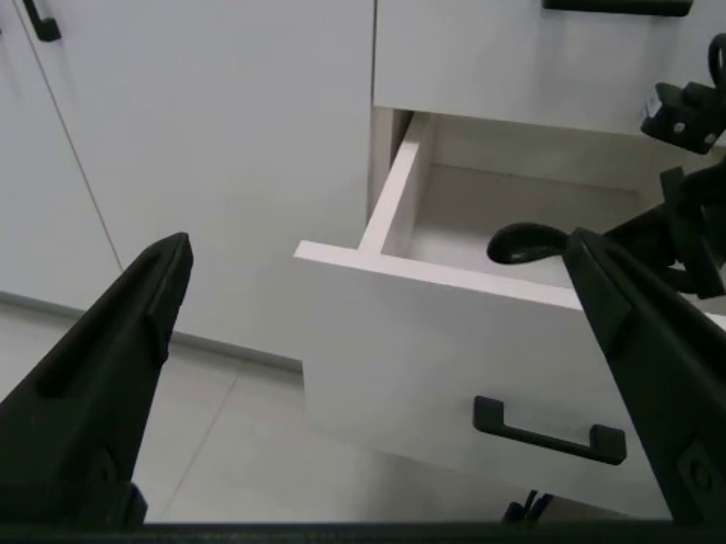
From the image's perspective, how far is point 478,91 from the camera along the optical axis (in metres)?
0.452

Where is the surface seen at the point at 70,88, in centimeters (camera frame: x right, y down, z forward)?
(-32.8, -20.6, 54.5)

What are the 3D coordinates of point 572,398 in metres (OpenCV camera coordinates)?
(0.143, 0.087, 0.343)

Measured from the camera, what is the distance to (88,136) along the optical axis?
0.580 metres

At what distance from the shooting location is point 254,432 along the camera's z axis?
754 millimetres

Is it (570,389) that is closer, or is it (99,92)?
(570,389)

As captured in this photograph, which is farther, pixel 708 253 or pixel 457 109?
pixel 457 109

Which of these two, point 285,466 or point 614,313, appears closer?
point 614,313

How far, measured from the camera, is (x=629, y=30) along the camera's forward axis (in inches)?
15.70

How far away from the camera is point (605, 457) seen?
1.135 feet

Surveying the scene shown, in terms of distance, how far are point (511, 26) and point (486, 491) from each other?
59.5cm

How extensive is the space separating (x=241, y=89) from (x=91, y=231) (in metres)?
0.334

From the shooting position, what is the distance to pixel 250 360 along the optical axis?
2.766 feet

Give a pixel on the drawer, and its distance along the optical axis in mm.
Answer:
(471, 290), 302 mm

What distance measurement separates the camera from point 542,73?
16.98 inches

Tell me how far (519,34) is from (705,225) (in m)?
0.211

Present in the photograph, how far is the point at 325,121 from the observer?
0.500 meters

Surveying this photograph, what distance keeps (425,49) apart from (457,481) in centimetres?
57.7

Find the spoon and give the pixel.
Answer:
[524,241]
